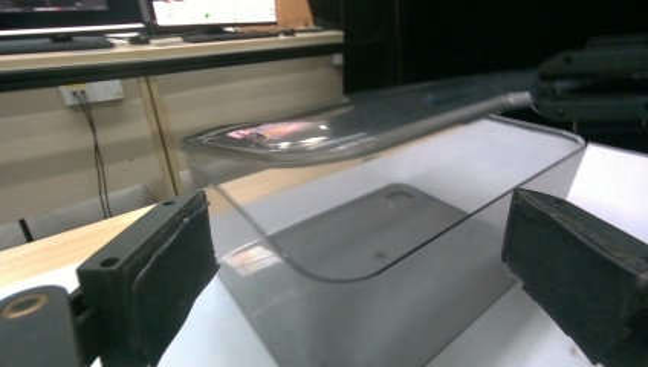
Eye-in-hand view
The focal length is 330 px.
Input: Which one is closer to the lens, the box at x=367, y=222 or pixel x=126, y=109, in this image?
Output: The box at x=367, y=222, it seems.
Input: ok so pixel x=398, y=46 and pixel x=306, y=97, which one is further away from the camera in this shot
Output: It would be pixel x=306, y=97.
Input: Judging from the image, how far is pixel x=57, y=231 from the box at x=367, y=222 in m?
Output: They're about 1.65 meters apart.
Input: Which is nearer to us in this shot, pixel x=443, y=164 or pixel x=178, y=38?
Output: Pixel x=443, y=164 is closest.
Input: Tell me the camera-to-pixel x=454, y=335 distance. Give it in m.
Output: Pixel x=454, y=335 sits about 0.19 meters away.
